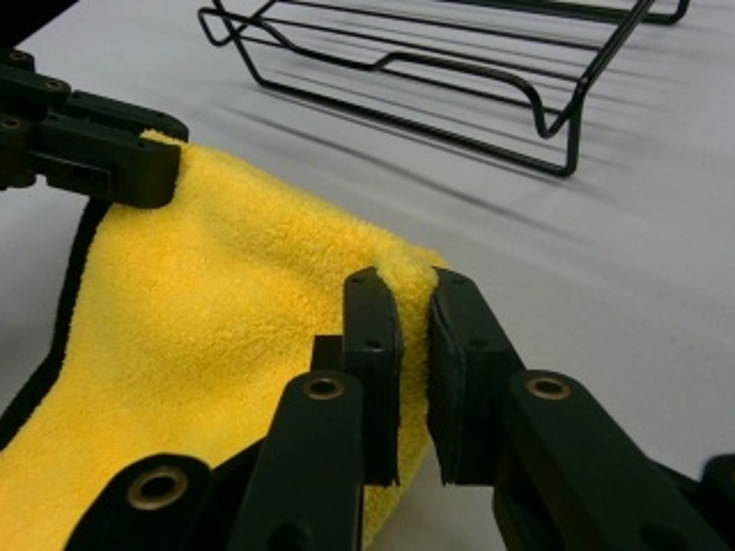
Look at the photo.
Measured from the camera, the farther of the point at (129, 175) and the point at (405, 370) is the point at (129, 175).
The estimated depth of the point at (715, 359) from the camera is 6 inches.
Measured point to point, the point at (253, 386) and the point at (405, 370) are 2 inches apart.
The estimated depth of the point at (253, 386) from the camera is 5 inches.
